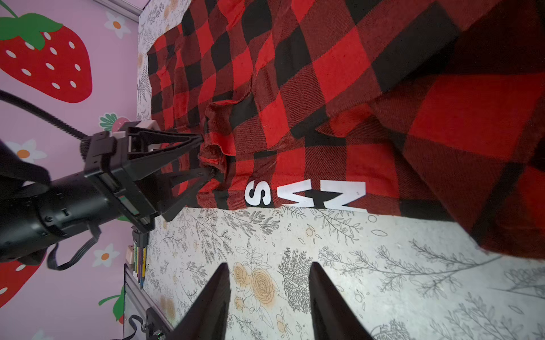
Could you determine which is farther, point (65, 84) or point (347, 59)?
point (65, 84)

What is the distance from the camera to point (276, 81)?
178 mm

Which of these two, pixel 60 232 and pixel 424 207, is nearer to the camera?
pixel 424 207

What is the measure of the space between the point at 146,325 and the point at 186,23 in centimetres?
59.6

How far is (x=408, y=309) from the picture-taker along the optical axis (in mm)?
144

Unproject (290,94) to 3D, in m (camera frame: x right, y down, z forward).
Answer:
(0.018, -0.058, 0.166)

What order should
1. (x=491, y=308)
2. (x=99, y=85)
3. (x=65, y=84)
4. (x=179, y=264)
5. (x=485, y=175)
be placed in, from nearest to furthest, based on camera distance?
(x=485, y=175)
(x=491, y=308)
(x=179, y=264)
(x=65, y=84)
(x=99, y=85)

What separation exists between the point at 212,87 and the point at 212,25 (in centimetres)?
8.7

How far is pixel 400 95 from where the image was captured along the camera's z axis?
11.2 cm

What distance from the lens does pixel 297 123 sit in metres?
0.169

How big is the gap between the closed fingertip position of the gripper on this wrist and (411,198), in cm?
10.9

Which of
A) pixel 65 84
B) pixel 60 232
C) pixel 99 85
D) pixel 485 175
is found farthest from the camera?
pixel 99 85

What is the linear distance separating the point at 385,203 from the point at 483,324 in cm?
8.6

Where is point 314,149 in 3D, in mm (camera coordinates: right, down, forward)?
(41, -14, 174)

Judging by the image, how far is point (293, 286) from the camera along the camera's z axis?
0.689 feet

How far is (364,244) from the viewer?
0.164 metres

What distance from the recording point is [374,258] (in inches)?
6.27

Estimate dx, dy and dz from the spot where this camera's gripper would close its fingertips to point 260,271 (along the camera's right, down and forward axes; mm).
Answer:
(-10, 73, 146)

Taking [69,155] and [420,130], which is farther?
[69,155]

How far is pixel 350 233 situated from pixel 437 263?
0.194ft

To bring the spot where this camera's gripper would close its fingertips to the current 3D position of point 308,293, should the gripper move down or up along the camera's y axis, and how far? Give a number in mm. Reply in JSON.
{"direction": "down", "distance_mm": 73}

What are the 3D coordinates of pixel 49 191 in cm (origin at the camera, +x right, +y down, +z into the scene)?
(-20.0, 2.2, 17.3)

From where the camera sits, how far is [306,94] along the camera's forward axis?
0.152 m

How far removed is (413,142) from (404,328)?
135mm

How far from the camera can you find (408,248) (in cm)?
14.5

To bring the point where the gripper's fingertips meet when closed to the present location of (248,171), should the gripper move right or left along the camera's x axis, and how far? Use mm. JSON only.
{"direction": "left", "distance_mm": 26}

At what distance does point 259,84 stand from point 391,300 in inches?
8.55
